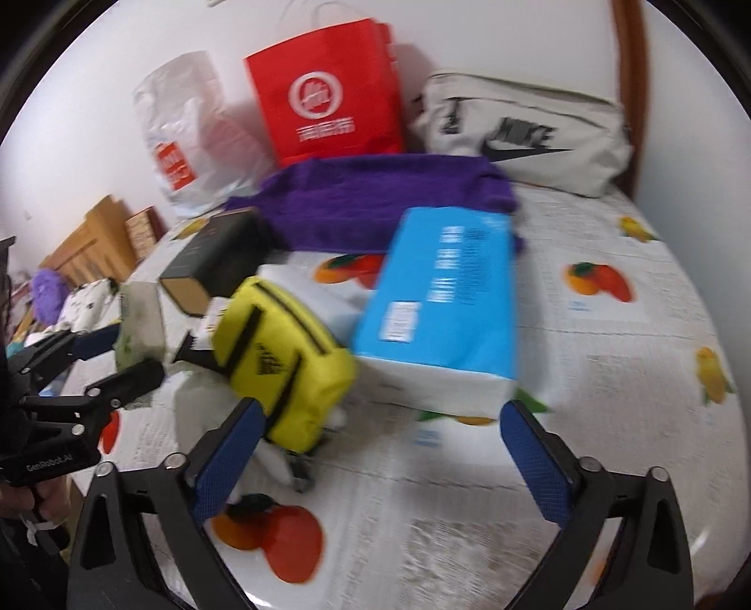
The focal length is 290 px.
If the blue tissue pack slid steadily leftward across the picture while the yellow pouch stayed put, would their side-to-side gap shrink at first?
1. no 2. yes
-> 2
If the arm reached for the image centre instead of the white plastic bag @ (207, 159), which way would it be off from the white plastic bag @ (207, 159), left or right?
1. right 2. left
-> 1
Pushing it toward the image centre, which direction does the white plastic bag @ (207, 159) go: right or left?
1. right 2. left
-> 1
